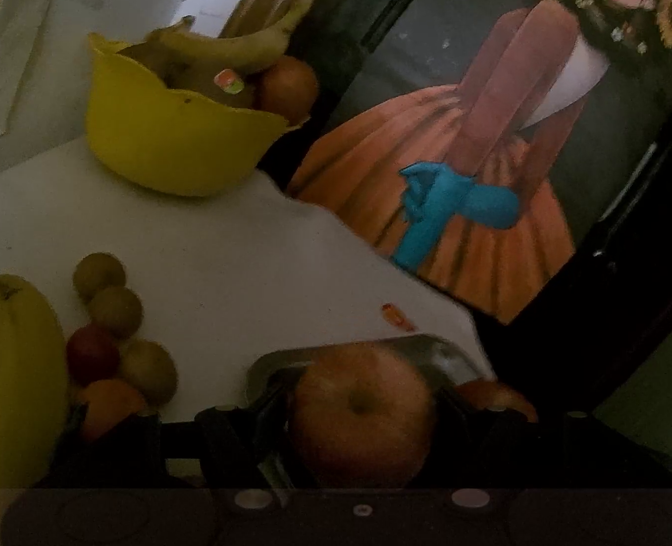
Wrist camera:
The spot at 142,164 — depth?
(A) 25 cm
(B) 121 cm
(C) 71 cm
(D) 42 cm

A

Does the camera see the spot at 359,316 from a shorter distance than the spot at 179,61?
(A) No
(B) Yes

A

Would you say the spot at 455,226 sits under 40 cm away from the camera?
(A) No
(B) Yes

A

